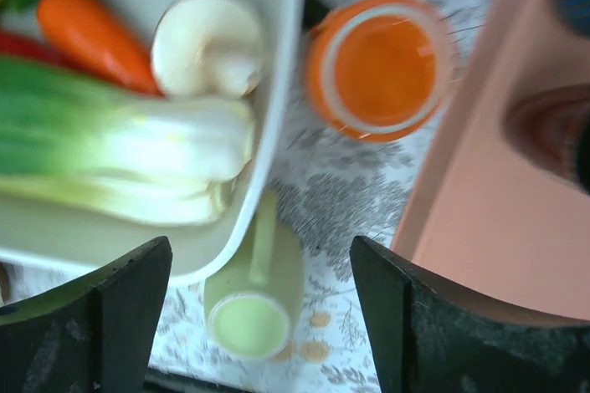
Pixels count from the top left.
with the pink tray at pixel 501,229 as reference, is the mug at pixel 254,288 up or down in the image down
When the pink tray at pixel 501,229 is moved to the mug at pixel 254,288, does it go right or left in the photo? left
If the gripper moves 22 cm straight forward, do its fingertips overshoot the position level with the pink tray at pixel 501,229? yes
